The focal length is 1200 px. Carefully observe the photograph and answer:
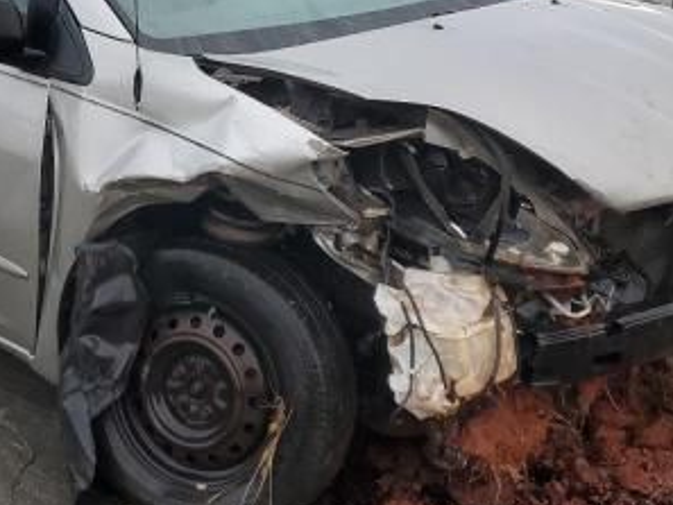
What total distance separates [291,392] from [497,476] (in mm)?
604

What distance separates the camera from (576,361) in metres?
2.85

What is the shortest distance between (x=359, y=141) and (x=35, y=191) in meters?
0.93

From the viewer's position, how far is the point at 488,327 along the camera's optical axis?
2793 millimetres

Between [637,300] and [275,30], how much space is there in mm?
1189

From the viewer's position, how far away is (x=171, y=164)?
291 cm

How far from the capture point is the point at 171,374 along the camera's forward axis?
3.14 m

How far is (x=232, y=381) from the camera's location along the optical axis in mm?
3027

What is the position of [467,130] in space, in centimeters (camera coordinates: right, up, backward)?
(31, 30, -292)

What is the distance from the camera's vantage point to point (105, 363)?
311cm

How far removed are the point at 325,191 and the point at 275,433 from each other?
64 centimetres

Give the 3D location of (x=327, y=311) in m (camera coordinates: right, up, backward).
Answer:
(-0.02, -0.14, -2.95)

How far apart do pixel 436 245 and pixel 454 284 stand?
4.6 inches

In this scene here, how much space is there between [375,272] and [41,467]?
1319 millimetres

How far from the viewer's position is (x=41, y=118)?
10.4 feet

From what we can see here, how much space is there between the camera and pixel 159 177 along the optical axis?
2.91 meters

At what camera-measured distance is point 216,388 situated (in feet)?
10.1

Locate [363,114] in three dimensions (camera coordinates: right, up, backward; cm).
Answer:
(7, 36, -309)
